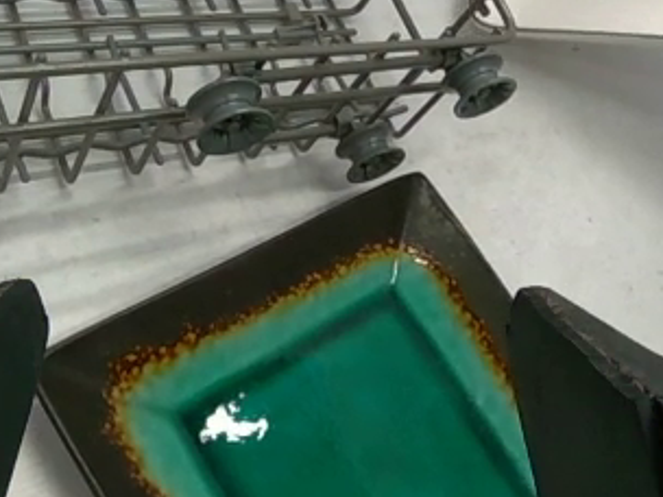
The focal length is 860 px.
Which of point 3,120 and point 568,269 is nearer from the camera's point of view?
point 3,120

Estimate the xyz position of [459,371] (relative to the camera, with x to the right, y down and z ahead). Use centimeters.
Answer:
(5.7, 5.5, 38.9)

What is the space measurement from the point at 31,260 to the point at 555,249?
0.905ft

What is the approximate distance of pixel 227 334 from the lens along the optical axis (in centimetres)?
34.3

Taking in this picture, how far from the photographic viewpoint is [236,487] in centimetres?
32.1

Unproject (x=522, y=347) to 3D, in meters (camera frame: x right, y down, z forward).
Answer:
(0.031, 0.016, 0.143)

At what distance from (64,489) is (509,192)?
0.282 m

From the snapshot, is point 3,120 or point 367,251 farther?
point 367,251

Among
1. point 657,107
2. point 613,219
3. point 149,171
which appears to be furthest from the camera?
point 657,107

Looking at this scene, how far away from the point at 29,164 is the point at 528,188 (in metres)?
0.270

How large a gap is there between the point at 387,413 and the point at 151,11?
0.223 metres

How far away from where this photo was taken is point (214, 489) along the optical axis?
1.038ft

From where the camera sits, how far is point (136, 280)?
0.352m

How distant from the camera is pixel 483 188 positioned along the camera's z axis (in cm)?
46.7

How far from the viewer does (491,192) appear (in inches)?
18.44

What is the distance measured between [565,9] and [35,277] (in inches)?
13.17

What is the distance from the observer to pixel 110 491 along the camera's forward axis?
296 mm

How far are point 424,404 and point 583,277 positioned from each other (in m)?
0.145

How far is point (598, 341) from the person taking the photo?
11.4 centimetres

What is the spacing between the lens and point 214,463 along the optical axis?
321mm

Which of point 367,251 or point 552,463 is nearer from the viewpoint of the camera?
point 552,463

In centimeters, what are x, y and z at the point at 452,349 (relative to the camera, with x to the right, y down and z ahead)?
(5.4, 4.6, 39.2)

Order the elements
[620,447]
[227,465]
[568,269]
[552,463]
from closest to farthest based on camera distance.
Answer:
1. [620,447]
2. [552,463]
3. [227,465]
4. [568,269]
